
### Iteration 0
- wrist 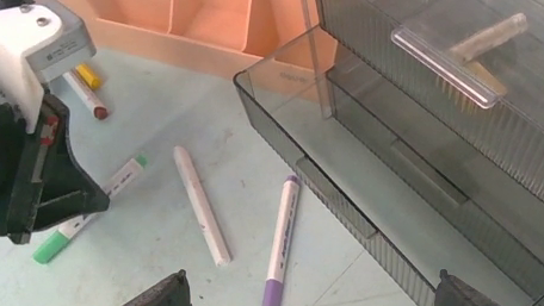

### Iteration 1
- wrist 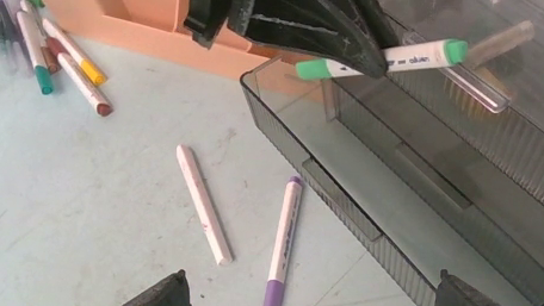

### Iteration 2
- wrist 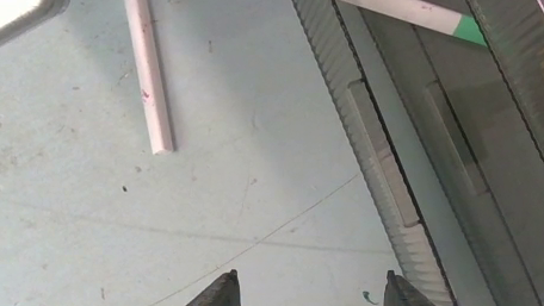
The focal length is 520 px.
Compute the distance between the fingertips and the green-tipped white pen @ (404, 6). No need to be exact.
190 millimetres.
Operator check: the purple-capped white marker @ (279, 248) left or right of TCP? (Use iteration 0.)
Left.
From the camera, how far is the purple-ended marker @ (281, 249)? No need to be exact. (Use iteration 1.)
399 millimetres.
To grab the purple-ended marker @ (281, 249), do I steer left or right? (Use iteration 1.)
Left.
